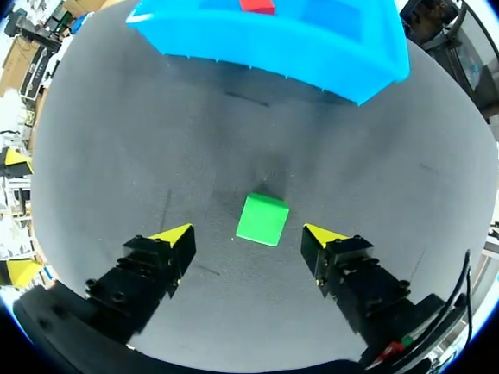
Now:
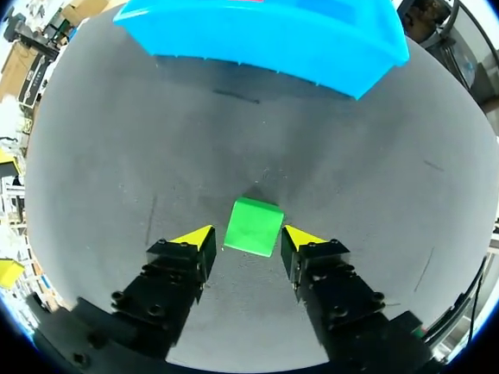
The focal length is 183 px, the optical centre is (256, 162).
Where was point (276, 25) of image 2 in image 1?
[287, 37]
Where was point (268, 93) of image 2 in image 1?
[277, 97]
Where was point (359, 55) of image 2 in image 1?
[363, 68]
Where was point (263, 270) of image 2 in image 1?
[270, 258]
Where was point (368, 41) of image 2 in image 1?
[372, 57]
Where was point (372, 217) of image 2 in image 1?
[368, 214]
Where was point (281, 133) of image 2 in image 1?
[288, 135]
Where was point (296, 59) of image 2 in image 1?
[304, 66]
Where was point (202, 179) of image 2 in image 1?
[215, 176]
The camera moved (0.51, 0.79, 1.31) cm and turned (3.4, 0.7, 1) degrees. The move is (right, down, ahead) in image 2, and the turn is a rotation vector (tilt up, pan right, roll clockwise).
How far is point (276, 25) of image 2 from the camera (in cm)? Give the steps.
In image 1: (287, 37)
Lens distortion: too large to triangulate
Depth ~ 8.4 cm
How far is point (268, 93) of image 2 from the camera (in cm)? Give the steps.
In image 1: (277, 97)
Lens distortion: small
With the camera's turn undone = (277, 97) rotated by (-3.4, -0.7, -1) degrees = (273, 109)
Parallax in y = 109 - 93 = 16 px
Pixels from centre = 109 - 162 = -53 px
Depth = (focal length * move down - pixels from centre * move ahead) / parallax = (183 * 0.79 - (-53) * 1.31) / 16 = (144.57 - (-69.43)) / 16 = 214 / 16 = 13.4 cm
